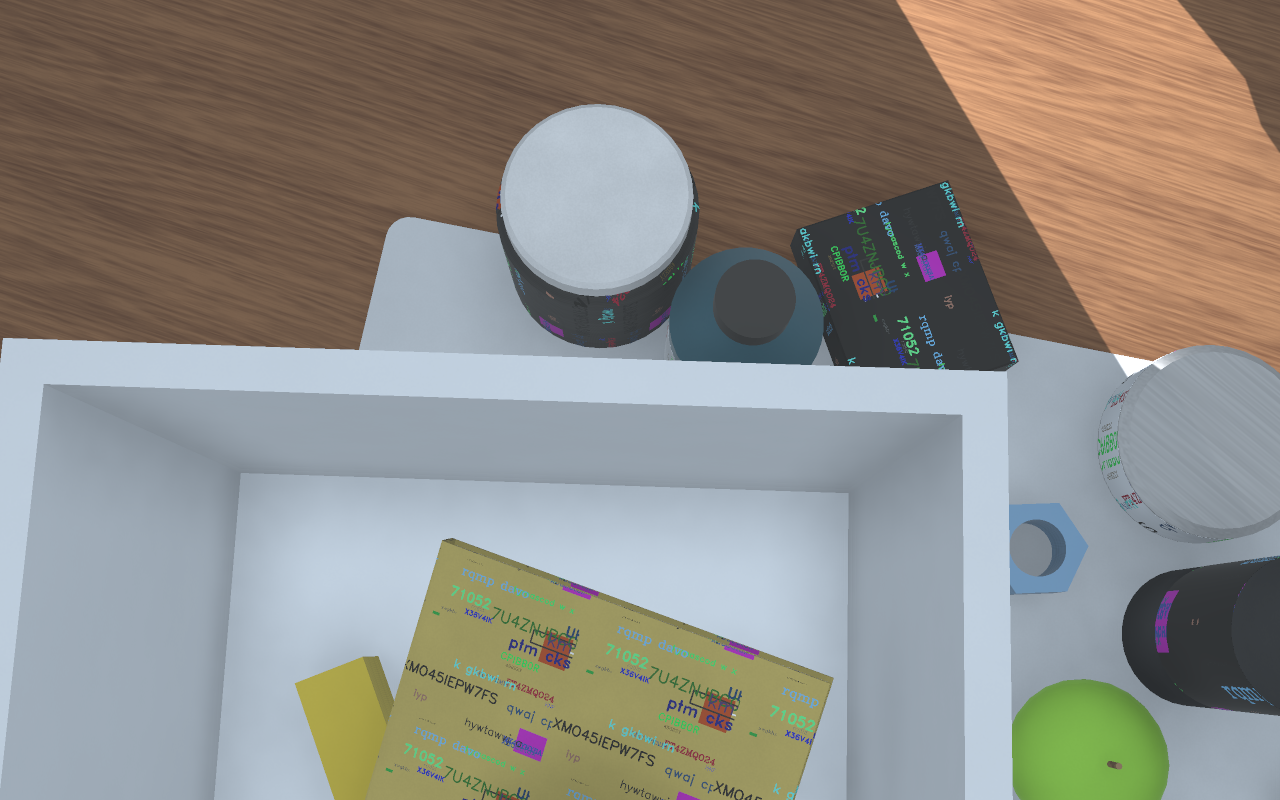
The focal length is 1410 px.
Let me know the depth of point x=739, y=574. Report lengths in mm. Format: JSON -> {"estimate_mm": 625}
In terms of depth, which comes first from the camera: the bottle at x=745, y=311 or the box at x=904, y=286? Format: JSON -> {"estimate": "bottle"}
Okay, the jar at x=597, y=224 versus point x=1009, y=780: which one's closer to the camera? Format: JSON -> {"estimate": "point x=1009, y=780"}
the depth at the nut at x=1061, y=544, in mm? Format: JSON -> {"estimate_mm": 618}
Point x=387, y=464 nearer to the lens than point x=54, y=23? Format: JSON -> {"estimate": true}
Can you tell how far point x=1014, y=135 is from the camera, in mm? Format: JSON -> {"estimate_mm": 667}
What is the distance between the camera and point x=701, y=246, in mm? Format: JSON -> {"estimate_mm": 656}
Point x=639, y=573 is how far from the camera, in mm? Format: JSON -> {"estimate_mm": 625}
